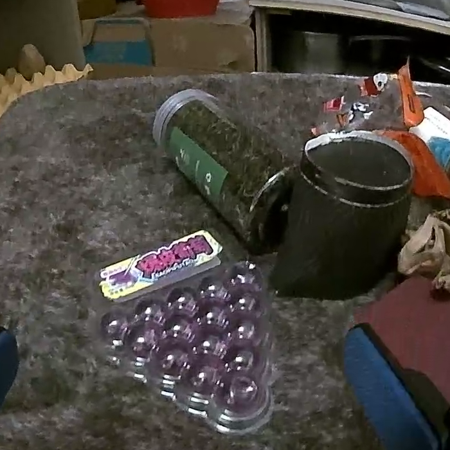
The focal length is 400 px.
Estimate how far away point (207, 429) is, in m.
0.146
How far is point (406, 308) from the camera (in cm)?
16.7
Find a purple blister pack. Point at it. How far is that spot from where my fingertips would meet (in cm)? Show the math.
Where the fingertips would meet: at (177, 323), depth ~ 13.1 cm
Purple blister pack: at (194, 339), depth ~ 17.3 cm
Forward = object depth - fingertip depth = 17.3 - 13.1 = 4.2 cm
Right of the fingertips ~ 0.8 cm
Down from the fingertips ~ 1.9 cm
Total distance = sqrt(forward**2 + right**2 + down**2) = sqrt(4.2**2 + 0.8**2 + 1.9**2) = 4.7 cm
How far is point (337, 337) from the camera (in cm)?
17.6
